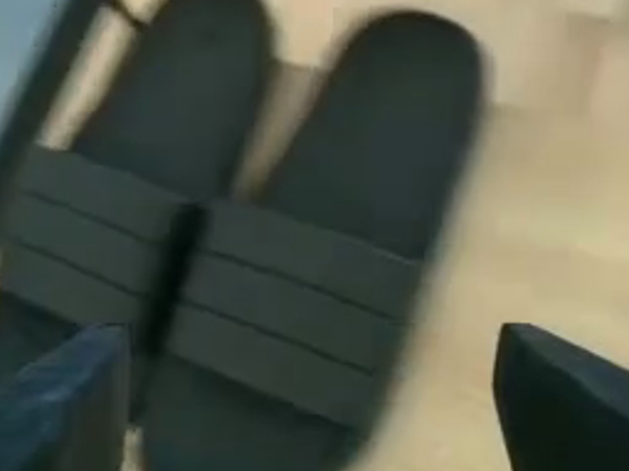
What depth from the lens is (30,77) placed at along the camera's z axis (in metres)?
0.591

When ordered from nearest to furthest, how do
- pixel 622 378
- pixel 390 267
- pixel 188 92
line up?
pixel 622 378, pixel 390 267, pixel 188 92

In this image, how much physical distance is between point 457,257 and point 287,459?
11.7 centimetres

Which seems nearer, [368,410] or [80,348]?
[80,348]

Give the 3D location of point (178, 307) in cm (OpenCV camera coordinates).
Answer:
(-5.7, 2.9, 32.5)

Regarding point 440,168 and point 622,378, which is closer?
point 622,378

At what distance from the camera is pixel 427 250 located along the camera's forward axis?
32.3 cm

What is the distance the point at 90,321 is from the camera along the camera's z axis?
1.074ft

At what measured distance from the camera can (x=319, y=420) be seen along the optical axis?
321mm

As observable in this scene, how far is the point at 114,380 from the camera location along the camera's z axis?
10.0cm

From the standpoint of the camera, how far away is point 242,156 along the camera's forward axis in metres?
0.382

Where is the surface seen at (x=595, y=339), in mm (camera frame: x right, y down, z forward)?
(114, 43, 345)

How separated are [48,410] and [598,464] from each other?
2.12 inches

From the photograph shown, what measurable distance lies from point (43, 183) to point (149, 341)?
0.276 feet

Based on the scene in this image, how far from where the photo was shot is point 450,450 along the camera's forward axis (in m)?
0.337

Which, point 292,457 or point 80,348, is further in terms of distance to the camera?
point 292,457

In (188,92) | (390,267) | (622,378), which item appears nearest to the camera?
(622,378)

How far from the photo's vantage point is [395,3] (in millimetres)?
597

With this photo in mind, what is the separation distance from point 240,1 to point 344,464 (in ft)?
0.741

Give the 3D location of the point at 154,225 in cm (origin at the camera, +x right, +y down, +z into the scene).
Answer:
(-6.7, -0.4, 32.7)

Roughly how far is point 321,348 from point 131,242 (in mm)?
90

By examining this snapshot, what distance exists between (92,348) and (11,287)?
26.8 centimetres

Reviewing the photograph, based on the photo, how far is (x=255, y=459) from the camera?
0.322m
